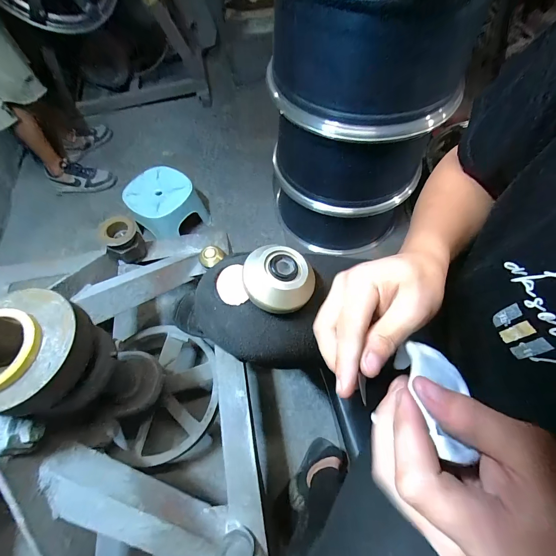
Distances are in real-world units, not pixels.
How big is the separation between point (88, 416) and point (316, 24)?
2.655 feet

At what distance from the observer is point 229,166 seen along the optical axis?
1.22m

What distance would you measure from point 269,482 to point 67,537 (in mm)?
447

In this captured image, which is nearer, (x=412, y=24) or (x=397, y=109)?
(x=412, y=24)

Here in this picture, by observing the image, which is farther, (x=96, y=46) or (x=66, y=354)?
(x=96, y=46)

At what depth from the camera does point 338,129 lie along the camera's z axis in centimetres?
64.1

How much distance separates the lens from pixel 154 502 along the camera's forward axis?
0.47 metres

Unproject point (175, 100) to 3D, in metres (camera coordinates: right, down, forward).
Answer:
(-0.491, -0.853, 1.372)

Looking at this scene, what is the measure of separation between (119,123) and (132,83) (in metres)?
0.20

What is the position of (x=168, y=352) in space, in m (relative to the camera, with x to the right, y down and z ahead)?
(-0.283, 0.192, 0.736)

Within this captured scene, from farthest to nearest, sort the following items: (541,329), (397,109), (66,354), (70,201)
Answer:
1. (70,201)
2. (397,109)
3. (66,354)
4. (541,329)

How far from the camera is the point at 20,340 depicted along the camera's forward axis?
12.89 inches

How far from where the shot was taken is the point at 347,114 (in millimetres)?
624

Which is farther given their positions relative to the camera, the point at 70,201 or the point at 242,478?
the point at 70,201

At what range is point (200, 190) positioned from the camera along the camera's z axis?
1209mm

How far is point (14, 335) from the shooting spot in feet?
1.06

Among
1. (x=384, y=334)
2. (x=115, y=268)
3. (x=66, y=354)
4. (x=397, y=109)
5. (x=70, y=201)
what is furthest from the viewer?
(x=70, y=201)

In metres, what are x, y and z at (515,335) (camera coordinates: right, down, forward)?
(0.216, 0.052, 0.259)

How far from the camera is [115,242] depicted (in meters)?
0.68

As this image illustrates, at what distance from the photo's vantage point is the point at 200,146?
1319mm

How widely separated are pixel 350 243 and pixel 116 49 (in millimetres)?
1258

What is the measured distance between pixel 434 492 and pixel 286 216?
1.04 meters

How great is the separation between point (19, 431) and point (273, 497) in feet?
1.98
